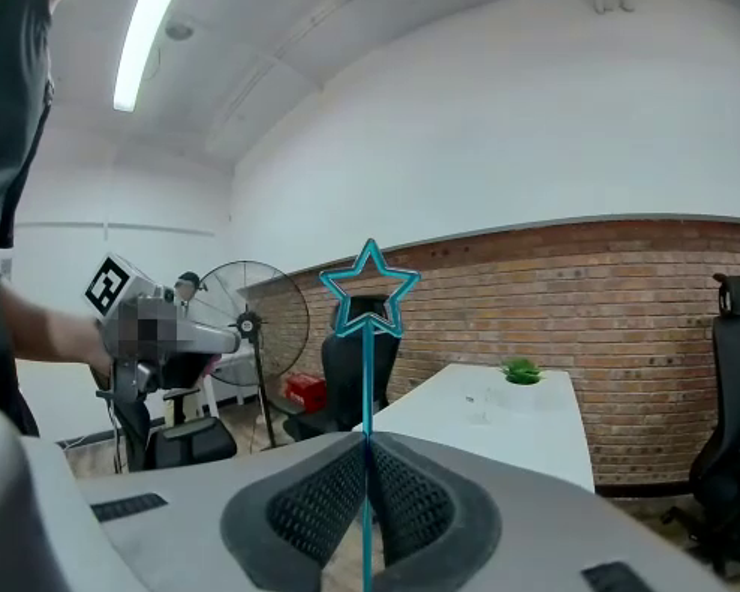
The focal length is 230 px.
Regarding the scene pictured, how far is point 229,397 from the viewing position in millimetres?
2418

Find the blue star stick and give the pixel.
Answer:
[369, 382]

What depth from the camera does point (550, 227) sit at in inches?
36.55

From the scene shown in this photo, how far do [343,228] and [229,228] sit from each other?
6.917ft

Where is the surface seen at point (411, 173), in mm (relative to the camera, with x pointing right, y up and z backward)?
(233, 705, -1233)

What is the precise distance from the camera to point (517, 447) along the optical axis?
41.7 centimetres

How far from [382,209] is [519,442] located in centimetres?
130.2

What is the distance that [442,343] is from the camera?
4.088 feet

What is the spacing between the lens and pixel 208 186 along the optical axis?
2.526 meters

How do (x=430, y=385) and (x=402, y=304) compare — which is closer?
(x=430, y=385)

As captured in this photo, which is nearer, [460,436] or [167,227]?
[460,436]

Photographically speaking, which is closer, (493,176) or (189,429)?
(189,429)

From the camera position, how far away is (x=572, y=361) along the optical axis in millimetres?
844

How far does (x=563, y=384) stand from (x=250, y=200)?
308.2 centimetres

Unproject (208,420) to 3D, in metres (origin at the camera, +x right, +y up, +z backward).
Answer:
(-0.755, -0.559, -0.821)

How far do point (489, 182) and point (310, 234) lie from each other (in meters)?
1.270

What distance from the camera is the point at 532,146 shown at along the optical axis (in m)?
0.859

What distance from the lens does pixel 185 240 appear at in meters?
2.271
